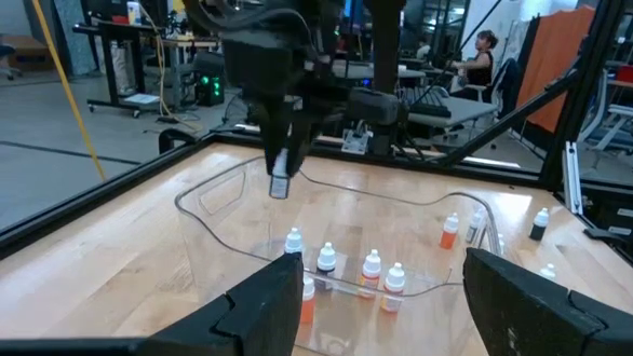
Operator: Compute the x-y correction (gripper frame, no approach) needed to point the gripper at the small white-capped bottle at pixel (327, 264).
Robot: Left 3.2 centimetres, then down 13.3 centimetres
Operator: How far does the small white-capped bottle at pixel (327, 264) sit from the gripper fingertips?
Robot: Roughly 25.9 centimetres
